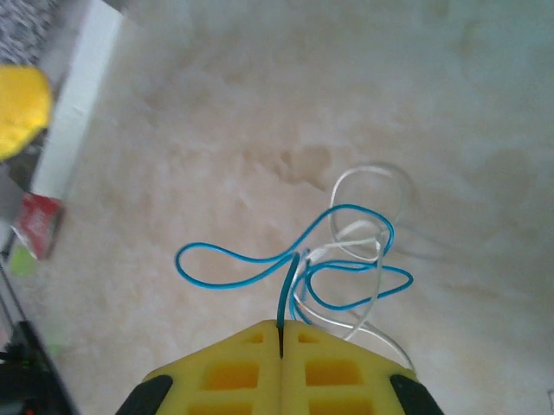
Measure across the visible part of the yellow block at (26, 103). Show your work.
Actual size: about 4.7 cm
Edges: (26, 67), (26, 144)
Size in the image = 144 - 67 = 77 px
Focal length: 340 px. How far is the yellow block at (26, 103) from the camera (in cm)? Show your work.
Depth = focal length * actual size / size in the image = 340 * 4.7 / 77 = 20.8 cm
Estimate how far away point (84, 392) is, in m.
0.320
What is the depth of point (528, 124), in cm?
14.3
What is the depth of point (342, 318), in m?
0.177
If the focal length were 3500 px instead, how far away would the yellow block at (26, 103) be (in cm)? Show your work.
Depth = focal length * actual size / size in the image = 3500 * 4.7 / 77 = 213.6 cm
